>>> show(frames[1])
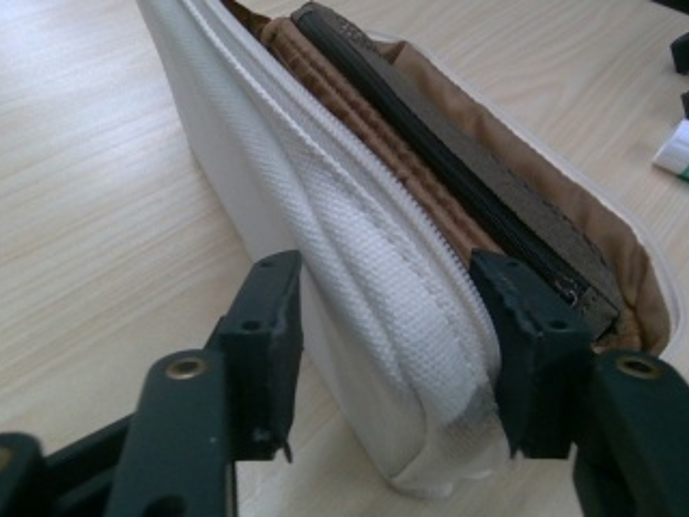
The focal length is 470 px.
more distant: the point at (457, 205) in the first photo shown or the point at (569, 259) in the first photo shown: the point at (457, 205) in the first photo shown
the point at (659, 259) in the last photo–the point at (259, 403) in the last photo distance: 21.2 centimetres
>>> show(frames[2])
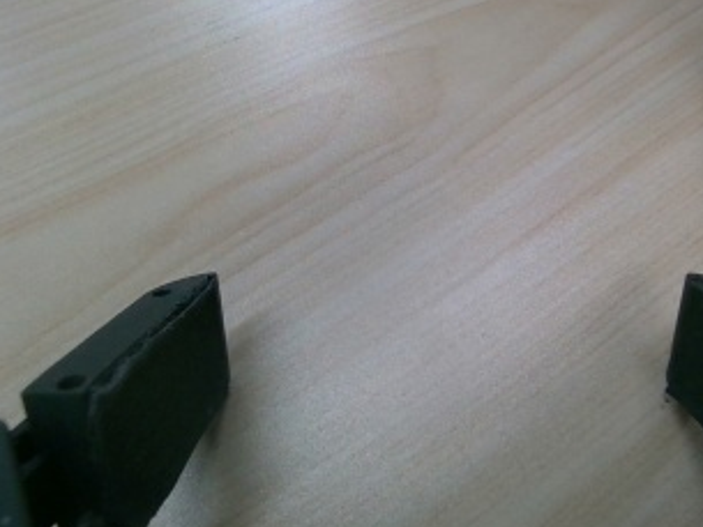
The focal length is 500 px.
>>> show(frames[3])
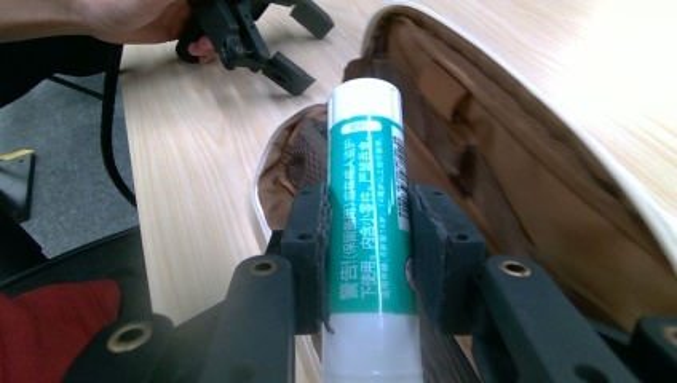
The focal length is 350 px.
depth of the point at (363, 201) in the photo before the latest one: 12.6 centimetres
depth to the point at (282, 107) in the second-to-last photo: 14.3 centimetres
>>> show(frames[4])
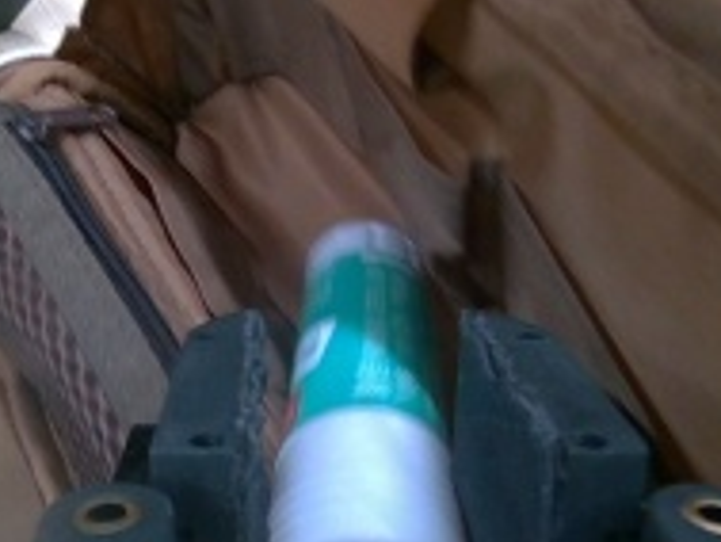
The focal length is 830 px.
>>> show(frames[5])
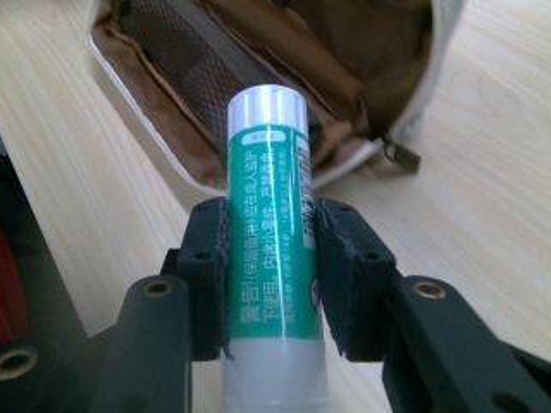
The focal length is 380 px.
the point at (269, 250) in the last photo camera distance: 9.0 centimetres
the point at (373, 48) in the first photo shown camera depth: 20.0 centimetres
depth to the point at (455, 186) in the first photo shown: 15.5 centimetres
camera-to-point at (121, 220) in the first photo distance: 20.4 centimetres
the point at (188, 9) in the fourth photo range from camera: 18.6 centimetres
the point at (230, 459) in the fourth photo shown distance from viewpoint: 7.3 centimetres
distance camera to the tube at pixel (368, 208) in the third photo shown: 9.4 centimetres
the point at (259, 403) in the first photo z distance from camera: 7.4 centimetres
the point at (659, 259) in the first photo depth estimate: 21.4 centimetres
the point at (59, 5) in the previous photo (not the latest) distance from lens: 26.1 centimetres
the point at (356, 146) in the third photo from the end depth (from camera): 10.5 centimetres
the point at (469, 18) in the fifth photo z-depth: 26.3 centimetres
